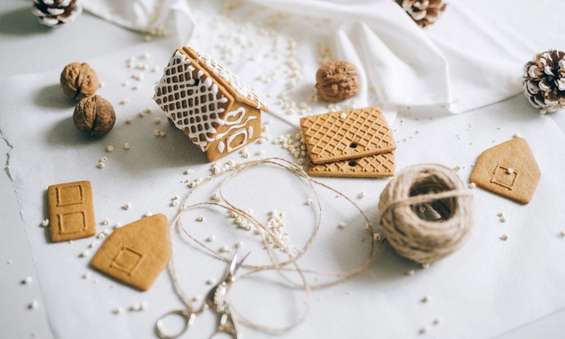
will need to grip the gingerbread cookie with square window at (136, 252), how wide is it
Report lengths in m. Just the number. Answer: 0.051
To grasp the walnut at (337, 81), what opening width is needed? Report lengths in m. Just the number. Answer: 0.039
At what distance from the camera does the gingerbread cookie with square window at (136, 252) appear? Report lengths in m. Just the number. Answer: 0.589
